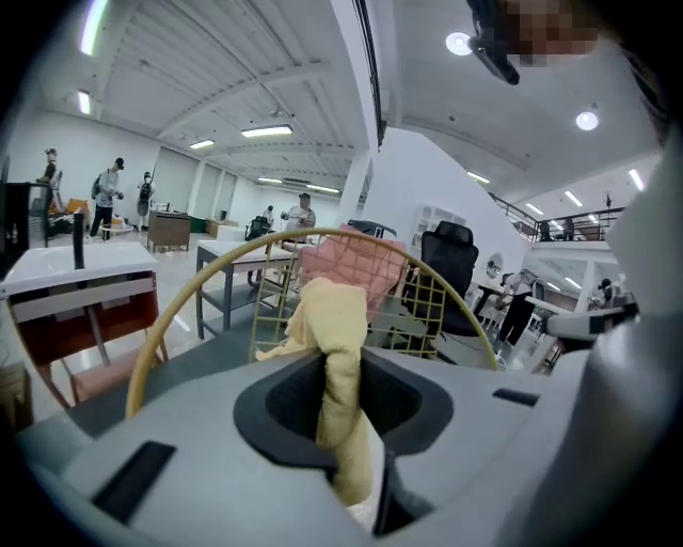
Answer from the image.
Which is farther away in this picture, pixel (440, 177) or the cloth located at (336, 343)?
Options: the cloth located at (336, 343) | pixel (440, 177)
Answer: pixel (440, 177)
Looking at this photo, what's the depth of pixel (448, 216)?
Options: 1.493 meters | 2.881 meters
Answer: 2.881 meters
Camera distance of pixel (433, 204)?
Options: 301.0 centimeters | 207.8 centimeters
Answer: 301.0 centimeters
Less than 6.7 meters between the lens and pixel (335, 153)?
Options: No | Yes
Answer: Yes
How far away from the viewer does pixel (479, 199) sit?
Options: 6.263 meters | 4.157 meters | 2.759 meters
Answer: 2.759 meters
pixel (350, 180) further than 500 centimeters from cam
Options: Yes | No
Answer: No
